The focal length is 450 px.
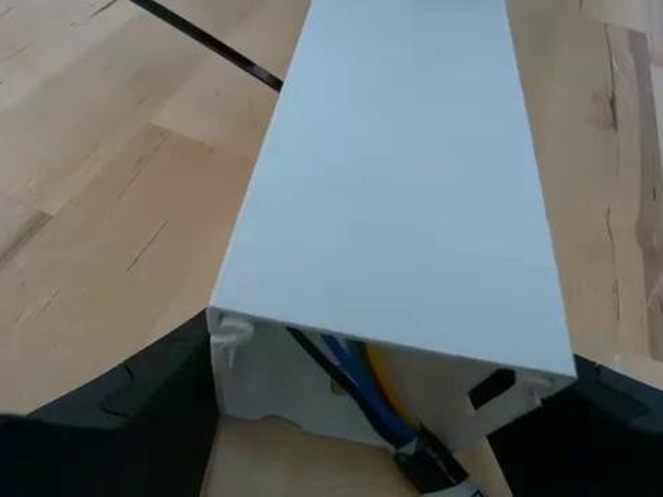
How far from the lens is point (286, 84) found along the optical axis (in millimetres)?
94

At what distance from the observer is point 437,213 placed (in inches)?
3.03

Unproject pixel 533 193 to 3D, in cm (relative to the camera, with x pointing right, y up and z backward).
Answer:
(3.6, 1.0, -8.2)

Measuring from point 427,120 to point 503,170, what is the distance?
0.059 ft

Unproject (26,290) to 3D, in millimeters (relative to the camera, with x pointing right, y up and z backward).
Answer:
(-74, -10, -104)

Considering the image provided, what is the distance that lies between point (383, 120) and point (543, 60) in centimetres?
15.2

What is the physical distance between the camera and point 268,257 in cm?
6.8

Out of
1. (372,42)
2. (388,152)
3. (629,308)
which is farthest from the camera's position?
(629,308)

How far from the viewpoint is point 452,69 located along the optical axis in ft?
0.34

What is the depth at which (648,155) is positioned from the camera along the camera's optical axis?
175mm

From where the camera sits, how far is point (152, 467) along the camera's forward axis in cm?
6.2

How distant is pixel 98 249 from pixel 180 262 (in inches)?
0.85

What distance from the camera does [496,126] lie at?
92mm

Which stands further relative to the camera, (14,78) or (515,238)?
(14,78)

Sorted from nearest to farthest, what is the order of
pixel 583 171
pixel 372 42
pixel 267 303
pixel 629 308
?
1. pixel 267 303
2. pixel 372 42
3. pixel 629 308
4. pixel 583 171

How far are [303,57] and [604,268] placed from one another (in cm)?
10.8

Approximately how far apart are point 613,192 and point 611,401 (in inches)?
4.62

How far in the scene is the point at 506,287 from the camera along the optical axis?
70 millimetres

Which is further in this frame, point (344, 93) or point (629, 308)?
point (629, 308)

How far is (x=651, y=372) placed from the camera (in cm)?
12.0

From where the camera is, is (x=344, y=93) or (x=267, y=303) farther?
(x=344, y=93)

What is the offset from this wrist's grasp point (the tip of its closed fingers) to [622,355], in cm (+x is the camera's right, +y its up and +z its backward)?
(7.3, -0.8, -1.2)

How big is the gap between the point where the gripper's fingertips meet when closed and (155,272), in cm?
5.1

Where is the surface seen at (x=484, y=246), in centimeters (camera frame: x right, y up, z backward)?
(2.5, 0.0, -7.4)

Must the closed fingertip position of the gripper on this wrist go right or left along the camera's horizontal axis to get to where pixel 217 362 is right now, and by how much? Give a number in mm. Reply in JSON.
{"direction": "left", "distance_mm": 23}

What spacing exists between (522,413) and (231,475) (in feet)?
0.19

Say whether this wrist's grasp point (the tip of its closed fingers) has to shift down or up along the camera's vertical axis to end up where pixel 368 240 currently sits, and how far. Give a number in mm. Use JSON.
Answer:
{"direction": "up", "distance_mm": 21}
